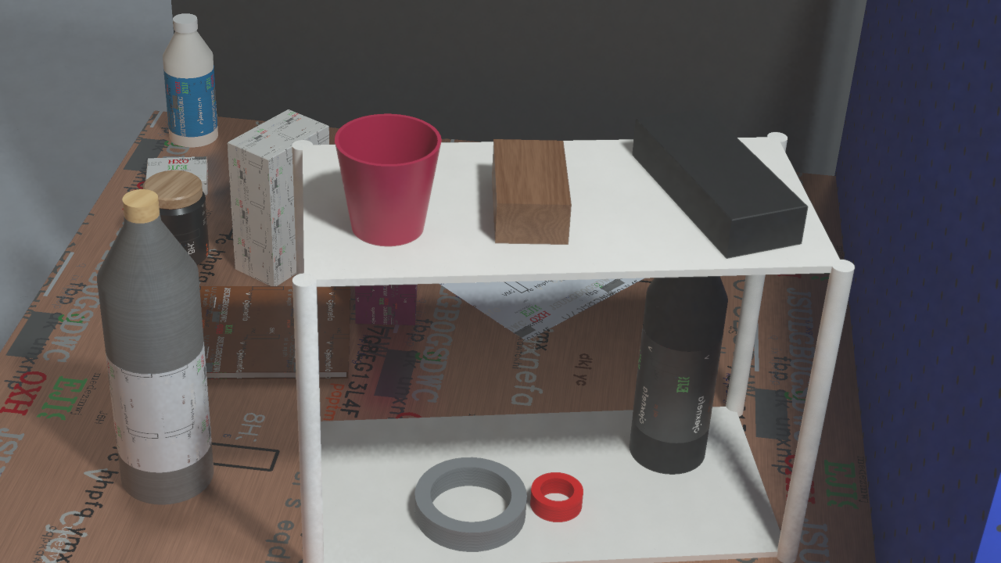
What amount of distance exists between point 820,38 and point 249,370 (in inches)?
36.18

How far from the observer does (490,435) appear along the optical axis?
160.2 cm

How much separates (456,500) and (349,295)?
13.94 inches

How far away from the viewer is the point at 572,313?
5.886 feet

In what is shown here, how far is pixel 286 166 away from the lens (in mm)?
1748

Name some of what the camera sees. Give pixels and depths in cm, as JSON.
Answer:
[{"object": "block", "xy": [530, 192], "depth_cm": 130.4}, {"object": "bottle", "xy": [677, 372], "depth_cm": 149.5}]

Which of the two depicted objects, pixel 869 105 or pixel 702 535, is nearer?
pixel 702 535

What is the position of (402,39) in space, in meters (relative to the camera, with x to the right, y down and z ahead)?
(-0.135, -0.332, 2.196)

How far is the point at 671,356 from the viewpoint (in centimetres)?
148.7

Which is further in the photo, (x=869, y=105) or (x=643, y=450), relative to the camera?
(x=869, y=105)

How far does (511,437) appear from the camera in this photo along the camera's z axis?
5.255ft

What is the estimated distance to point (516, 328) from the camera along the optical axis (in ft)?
5.798

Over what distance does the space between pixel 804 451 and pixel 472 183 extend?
37.4 cm

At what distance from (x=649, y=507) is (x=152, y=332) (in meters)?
0.493

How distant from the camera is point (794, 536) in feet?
4.790

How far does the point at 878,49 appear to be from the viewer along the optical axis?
5.926 ft

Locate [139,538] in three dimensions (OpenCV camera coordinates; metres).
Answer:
(-0.331, 0.236, 1.471)

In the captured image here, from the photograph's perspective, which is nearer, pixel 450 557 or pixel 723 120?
pixel 450 557
